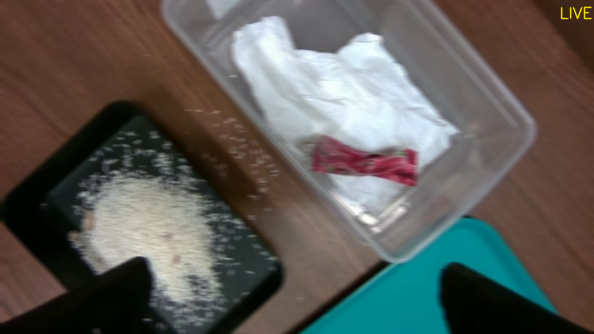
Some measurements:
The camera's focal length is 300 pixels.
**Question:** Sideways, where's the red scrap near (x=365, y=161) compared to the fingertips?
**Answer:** 0.076 metres to the right

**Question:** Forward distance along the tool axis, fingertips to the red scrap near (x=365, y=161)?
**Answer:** about 0.237 metres

